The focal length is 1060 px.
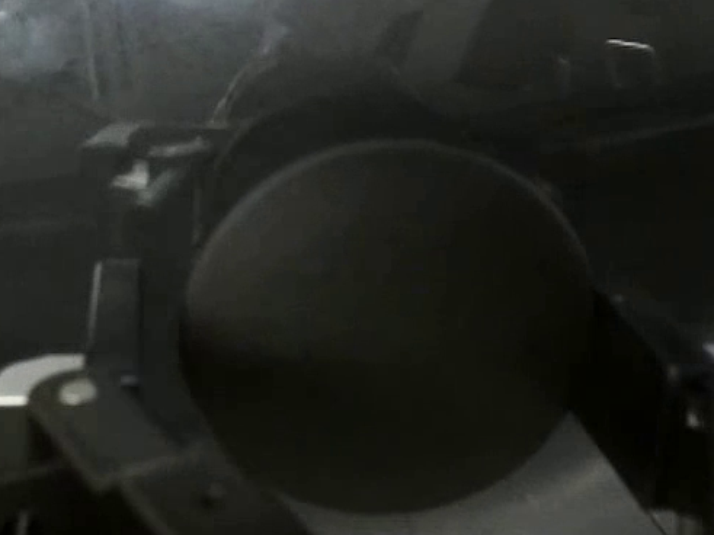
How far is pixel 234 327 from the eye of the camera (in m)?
0.149

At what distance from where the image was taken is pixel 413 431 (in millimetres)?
156

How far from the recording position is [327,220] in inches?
5.82

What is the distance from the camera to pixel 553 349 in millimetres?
157

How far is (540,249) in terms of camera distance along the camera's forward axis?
0.153m

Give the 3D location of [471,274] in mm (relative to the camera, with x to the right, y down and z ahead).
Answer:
(15, 1, 152)

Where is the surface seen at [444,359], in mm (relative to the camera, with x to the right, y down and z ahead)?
(11, 13, 154)

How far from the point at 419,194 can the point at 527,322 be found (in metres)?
0.024

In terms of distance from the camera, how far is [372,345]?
5.99 inches

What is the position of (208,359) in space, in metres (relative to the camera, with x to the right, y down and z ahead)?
(-0.021, 0.013, 0.149)

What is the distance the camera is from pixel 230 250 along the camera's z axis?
0.147 metres

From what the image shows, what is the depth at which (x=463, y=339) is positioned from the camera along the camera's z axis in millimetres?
154

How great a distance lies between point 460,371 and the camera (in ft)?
0.510
